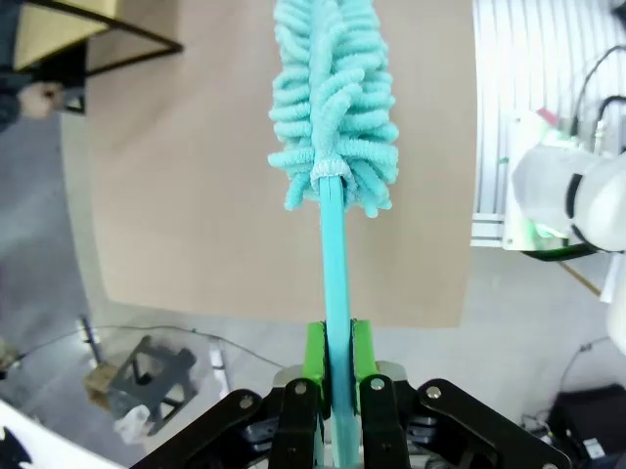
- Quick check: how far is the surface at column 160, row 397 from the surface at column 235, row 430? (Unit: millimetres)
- 1663 mm
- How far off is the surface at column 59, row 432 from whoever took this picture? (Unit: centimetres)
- 212.7 cm
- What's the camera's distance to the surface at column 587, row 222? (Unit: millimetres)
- 327 mm
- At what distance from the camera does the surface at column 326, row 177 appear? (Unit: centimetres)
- 14.4 cm
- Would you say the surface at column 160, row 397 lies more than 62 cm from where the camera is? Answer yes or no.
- yes
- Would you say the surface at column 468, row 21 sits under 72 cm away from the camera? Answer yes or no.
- yes
